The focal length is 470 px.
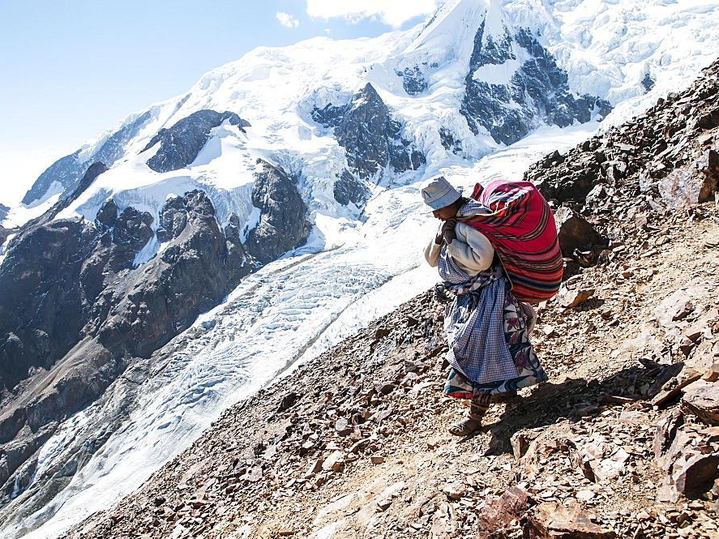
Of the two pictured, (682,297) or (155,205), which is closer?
(682,297)

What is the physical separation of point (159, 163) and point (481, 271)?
7928cm

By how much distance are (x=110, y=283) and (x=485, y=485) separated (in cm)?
6584

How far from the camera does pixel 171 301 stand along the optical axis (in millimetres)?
55388

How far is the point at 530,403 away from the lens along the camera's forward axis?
352cm

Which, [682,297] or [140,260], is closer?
[682,297]

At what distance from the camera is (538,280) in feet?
10.8

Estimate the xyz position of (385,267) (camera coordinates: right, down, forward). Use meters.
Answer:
(2.54, -0.16, 46.13)

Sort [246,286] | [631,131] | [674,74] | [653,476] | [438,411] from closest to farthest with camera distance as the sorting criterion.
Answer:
[653,476], [438,411], [631,131], [246,286], [674,74]

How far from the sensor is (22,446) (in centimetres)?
4269

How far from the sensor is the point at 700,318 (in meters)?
3.43

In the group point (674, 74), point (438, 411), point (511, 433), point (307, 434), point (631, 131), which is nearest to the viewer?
point (511, 433)

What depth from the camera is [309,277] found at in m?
45.8

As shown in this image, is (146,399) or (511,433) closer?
(511,433)

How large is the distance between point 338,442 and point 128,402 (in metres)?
40.4

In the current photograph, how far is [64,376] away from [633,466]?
5669 cm

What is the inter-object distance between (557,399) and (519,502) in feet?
4.36

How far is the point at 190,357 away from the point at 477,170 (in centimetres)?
5508

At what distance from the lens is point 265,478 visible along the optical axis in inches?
198

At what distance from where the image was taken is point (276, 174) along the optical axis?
2696 inches

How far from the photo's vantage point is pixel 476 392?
133 inches

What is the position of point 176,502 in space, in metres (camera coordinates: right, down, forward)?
(-2.29, 2.91, 5.90)

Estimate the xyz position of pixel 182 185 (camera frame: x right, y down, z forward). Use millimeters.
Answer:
(-24062, -11484, 64105)
